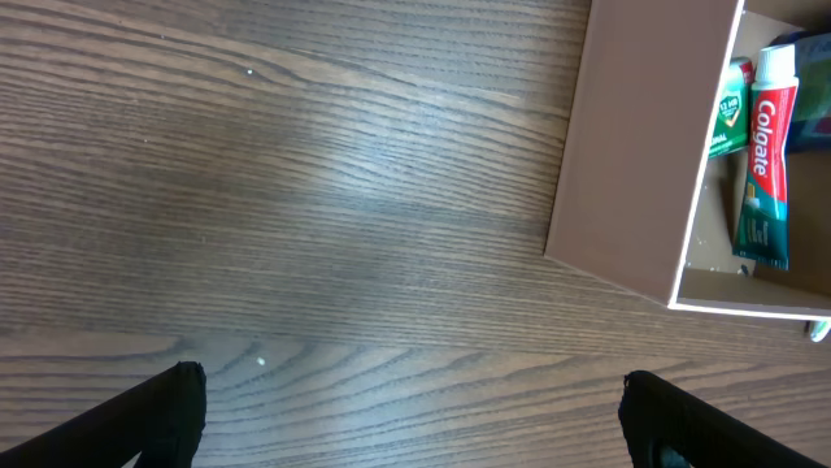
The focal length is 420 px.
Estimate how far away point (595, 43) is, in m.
0.249
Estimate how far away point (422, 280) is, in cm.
26.0
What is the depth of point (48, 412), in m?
0.222
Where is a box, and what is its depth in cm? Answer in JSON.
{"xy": [647, 200], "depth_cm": 19.7}
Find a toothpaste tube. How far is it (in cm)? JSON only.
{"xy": [760, 245], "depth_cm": 29.2}
